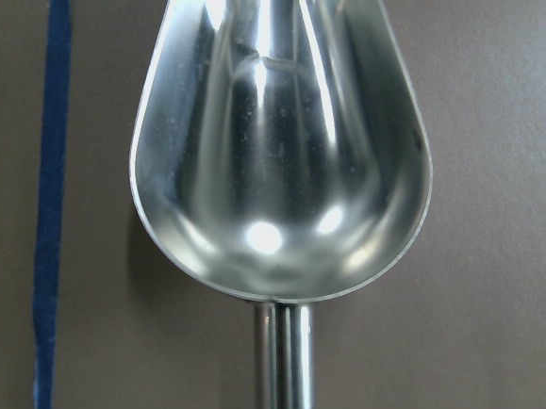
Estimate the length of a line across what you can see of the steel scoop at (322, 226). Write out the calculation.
Actual size ≈ 9.2 cm
Endpoints: (145, 226), (420, 226)
Size in pixels = 420 − 145 = 275 px
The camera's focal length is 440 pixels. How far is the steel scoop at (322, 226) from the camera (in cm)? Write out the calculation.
Depth = focal length × actual size / size in pixels = 440 × 9.2 / 275 = 14.7 cm
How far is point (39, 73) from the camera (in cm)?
18.0
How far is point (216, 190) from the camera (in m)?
0.150
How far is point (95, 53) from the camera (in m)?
0.183
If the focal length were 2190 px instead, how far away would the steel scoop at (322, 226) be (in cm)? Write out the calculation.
Depth = focal length × actual size / size in pixels = 2190 × 9.2 / 275 = 73.3 cm
